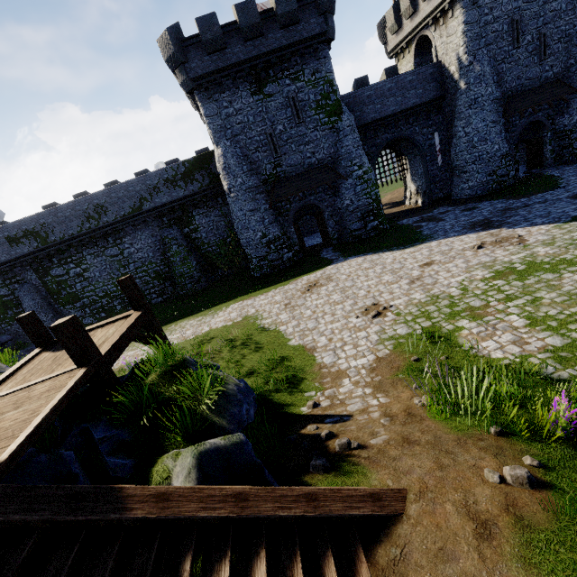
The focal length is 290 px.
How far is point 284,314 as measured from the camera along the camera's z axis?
14.6 m

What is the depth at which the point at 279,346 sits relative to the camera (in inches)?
468

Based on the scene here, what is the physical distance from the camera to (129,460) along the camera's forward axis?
4.58 meters

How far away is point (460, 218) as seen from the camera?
20.3 metres

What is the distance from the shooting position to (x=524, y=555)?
303cm

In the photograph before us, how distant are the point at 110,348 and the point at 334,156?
21102 mm

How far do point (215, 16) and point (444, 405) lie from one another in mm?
23951

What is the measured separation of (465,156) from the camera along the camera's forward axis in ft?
78.6

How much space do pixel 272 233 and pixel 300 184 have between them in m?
4.30

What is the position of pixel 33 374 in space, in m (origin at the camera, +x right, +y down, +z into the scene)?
(-5.91, 2.00, 6.70)

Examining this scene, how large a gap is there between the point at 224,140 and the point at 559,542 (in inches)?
926

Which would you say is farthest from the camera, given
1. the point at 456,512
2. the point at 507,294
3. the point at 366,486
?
the point at 507,294

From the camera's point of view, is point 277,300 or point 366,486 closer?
point 366,486

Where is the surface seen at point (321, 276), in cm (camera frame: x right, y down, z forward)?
(204, -75, 1788)

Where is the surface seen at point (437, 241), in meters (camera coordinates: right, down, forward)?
(8.78, -2.78, 16.97)

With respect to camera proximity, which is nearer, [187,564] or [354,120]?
[187,564]

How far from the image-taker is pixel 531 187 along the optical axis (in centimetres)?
2077

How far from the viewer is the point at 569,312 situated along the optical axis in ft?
27.3

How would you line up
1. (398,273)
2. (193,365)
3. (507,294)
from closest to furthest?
(193,365)
(507,294)
(398,273)

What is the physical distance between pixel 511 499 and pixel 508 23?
31.2 metres

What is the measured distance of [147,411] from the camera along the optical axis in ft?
17.3

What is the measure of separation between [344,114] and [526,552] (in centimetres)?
2452

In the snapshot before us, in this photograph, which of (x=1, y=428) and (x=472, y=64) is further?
(x=472, y=64)
